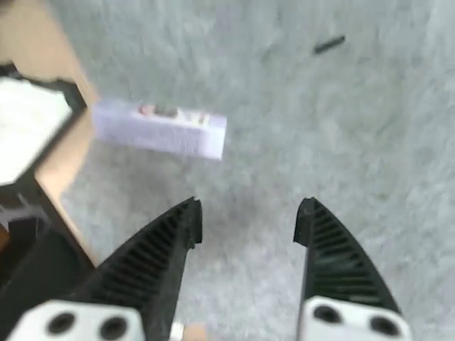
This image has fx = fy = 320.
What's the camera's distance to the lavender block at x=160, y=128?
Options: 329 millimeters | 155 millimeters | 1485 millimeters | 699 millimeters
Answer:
155 millimeters
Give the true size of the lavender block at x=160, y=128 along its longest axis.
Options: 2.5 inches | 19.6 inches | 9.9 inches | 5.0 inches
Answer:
2.5 inches
